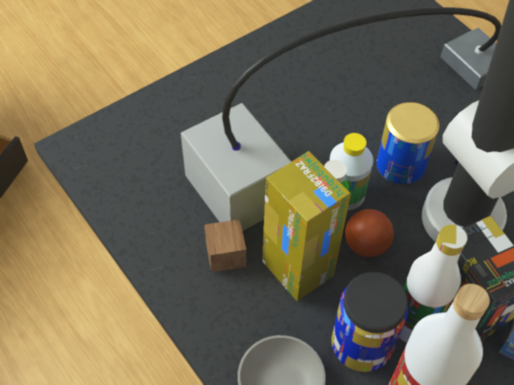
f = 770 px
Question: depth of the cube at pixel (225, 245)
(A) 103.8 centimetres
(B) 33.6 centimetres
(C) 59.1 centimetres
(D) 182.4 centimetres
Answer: A

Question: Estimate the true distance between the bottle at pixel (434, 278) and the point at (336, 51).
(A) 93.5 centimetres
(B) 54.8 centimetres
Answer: B

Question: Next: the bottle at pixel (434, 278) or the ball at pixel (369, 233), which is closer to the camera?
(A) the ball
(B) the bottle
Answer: B

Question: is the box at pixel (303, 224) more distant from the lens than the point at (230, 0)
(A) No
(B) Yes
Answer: A

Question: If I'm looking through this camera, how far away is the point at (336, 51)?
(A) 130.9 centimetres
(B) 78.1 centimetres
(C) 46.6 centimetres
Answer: A

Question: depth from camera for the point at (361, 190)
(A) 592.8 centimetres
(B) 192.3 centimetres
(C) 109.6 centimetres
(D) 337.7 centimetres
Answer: C

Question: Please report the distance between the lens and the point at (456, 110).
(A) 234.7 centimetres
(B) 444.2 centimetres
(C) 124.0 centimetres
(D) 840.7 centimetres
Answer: C

